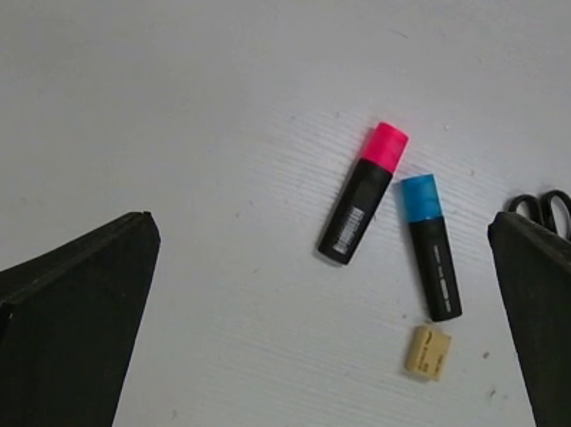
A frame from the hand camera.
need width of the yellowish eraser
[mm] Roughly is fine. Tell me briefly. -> The real width of the yellowish eraser is roughly 25 millimetres.
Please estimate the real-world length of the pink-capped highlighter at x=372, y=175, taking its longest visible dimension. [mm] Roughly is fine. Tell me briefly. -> Along its longest axis, the pink-capped highlighter at x=372, y=175 measures 104 millimetres.
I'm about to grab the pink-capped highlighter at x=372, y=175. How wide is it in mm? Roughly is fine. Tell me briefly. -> The estimated width of the pink-capped highlighter at x=372, y=175 is 26 millimetres.
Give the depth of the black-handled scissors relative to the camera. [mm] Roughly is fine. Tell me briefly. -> The black-handled scissors sits 441 millimetres from the camera.
